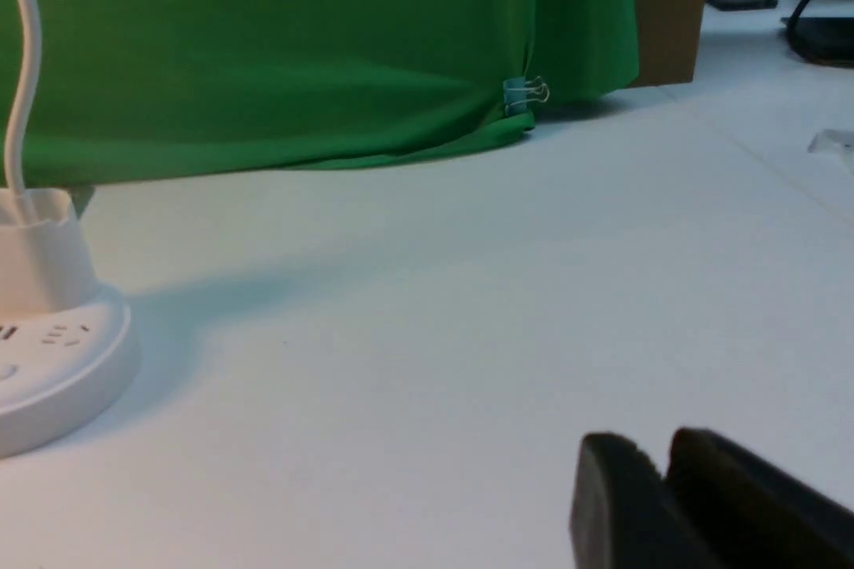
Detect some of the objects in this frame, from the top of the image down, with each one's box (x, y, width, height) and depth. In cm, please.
brown cardboard box: [631, 0, 74, 87], 72.8 cm
metal binder clip: [503, 76, 47, 41], 65.1 cm

